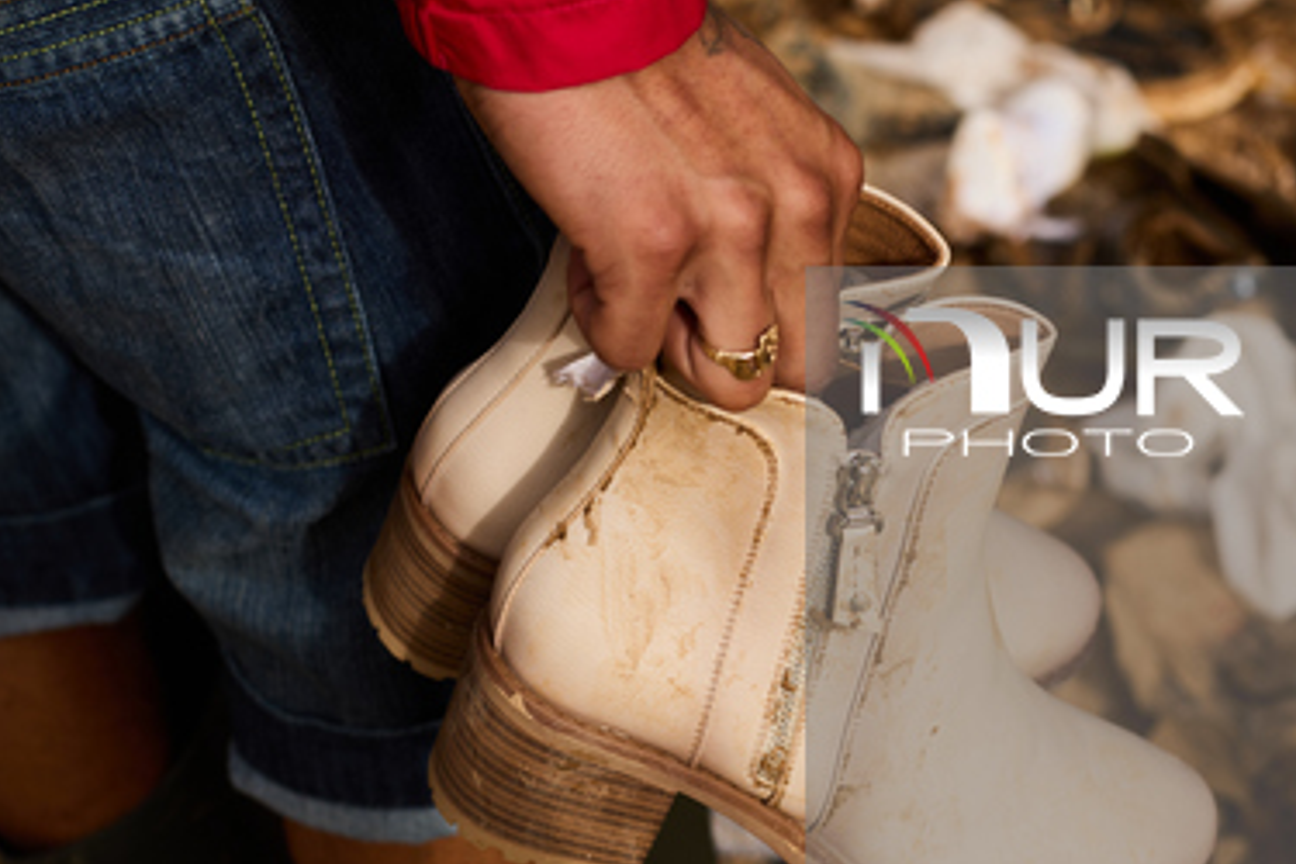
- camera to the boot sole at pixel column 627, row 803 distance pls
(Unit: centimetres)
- The boot sole at pixel column 627, row 803 sits about 69.6 centimetres away.
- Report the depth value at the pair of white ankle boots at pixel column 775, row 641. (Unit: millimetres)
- That's 655 millimetres.
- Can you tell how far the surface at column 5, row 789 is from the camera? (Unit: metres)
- I'd say 0.871 metres.
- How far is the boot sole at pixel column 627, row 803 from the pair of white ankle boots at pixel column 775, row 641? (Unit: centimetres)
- Best guess: 8.4 centimetres.
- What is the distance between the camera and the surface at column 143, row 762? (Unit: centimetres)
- 89.9 centimetres.
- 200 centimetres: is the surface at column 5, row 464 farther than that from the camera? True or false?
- false
